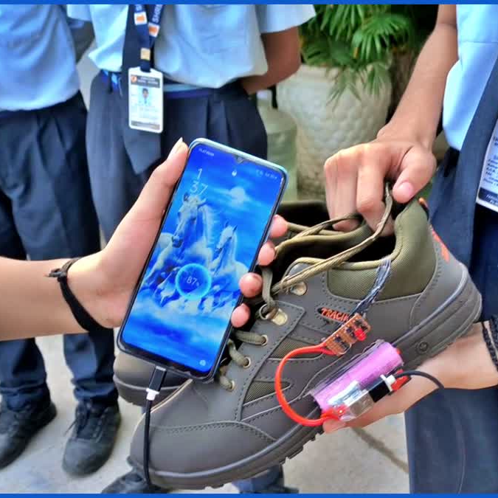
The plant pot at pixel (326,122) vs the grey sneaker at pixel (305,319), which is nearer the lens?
The grey sneaker.

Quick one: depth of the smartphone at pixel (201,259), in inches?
29.5 inches.

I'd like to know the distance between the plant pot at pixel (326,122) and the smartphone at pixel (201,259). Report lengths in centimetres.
139.3 centimetres.

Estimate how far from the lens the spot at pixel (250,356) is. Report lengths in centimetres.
74.1 centimetres.

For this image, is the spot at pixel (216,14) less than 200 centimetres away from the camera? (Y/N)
Y.

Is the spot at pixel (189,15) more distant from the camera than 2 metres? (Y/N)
N.

